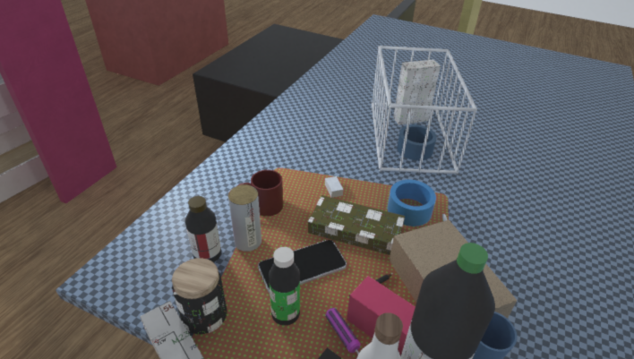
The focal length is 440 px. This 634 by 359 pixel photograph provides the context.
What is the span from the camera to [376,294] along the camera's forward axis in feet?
2.32

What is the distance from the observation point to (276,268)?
66.9cm

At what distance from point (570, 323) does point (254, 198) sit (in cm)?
60.3

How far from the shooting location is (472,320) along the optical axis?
481 millimetres

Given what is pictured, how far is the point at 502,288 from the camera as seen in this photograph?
0.72 meters

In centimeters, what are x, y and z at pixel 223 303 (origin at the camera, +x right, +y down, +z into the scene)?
(-15.2, 20.3, 72.3)

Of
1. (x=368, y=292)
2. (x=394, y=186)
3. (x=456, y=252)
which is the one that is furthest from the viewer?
(x=394, y=186)

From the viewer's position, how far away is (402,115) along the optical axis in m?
1.21

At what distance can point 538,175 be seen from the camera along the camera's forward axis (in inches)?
42.22

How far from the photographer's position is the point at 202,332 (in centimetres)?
72.1

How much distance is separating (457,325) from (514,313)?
0.35m

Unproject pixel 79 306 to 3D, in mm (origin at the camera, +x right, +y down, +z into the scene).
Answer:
(-417, 223, 792)

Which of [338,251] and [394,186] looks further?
[394,186]

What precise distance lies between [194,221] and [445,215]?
1.737ft

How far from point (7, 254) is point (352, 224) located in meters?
1.58

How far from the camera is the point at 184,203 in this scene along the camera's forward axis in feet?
3.17

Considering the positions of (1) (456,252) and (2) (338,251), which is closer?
(1) (456,252)
